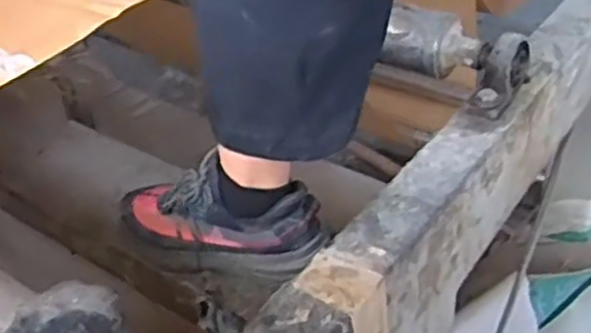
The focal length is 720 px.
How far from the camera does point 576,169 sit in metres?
1.342

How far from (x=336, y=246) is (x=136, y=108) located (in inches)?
74.05

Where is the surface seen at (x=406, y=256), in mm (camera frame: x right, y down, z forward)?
(97, 77, 637)

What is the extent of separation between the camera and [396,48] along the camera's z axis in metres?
0.841

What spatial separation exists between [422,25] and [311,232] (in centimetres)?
26.9

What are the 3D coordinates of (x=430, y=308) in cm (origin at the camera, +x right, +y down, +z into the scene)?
(13.9, 14.5, 75.9)

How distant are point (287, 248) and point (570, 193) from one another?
78.9 cm

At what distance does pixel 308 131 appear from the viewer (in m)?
0.674

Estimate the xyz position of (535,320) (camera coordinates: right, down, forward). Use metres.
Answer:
(0.396, 0.251, 1.212)

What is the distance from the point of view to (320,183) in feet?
5.395

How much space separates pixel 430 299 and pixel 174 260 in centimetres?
29.3

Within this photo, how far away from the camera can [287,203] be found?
778mm

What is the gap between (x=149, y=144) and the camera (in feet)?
8.002

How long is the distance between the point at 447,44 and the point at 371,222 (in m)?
0.274

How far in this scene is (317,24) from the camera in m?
0.601

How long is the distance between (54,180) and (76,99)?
52.53 inches

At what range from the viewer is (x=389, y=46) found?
0.844 m

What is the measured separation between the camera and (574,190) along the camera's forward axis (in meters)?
1.375
